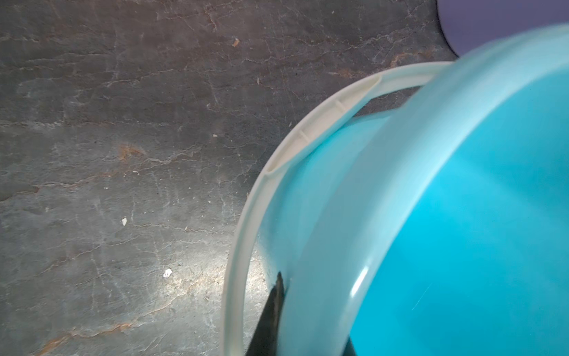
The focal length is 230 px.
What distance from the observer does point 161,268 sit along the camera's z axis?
0.229 meters

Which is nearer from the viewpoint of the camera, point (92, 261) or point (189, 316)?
point (92, 261)

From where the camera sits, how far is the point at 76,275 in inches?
8.28

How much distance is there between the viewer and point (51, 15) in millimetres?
194

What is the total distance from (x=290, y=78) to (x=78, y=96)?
190 millimetres

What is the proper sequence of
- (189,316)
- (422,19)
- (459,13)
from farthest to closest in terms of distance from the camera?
(422,19) > (459,13) > (189,316)

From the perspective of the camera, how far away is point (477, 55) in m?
0.057

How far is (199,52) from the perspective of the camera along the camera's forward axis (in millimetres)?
226

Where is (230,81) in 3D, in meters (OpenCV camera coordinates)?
(-0.054, -0.091, 0.236)

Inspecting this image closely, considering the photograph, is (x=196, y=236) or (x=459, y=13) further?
(x=459, y=13)

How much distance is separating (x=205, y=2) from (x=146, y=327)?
29.6 cm

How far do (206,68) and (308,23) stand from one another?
0.123m

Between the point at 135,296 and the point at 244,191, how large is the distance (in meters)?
0.134

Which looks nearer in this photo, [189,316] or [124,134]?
[124,134]

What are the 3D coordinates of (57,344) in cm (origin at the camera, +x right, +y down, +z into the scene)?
(-19.2, 13.3, 21.0)

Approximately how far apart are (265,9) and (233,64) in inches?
2.64

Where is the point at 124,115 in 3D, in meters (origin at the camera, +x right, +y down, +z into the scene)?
(-0.141, -0.051, 0.212)

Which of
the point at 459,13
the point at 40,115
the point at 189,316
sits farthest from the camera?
the point at 459,13

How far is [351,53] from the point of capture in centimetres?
27.3

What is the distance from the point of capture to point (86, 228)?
210mm

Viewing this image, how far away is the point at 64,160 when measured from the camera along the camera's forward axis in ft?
0.665

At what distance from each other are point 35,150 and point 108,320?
0.148 m

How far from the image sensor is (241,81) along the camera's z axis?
0.239 meters
